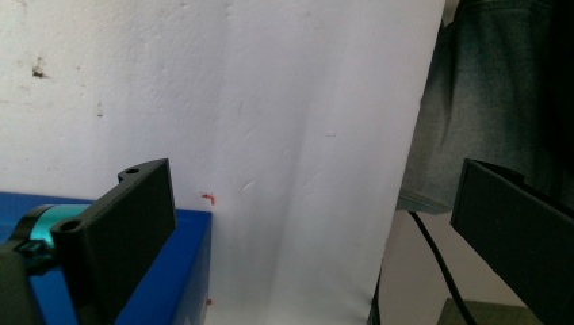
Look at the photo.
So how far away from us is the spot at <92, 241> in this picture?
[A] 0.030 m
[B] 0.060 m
B
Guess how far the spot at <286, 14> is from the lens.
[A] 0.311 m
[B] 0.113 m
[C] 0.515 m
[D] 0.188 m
D
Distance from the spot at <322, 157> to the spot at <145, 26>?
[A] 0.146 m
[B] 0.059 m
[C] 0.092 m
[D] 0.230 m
A
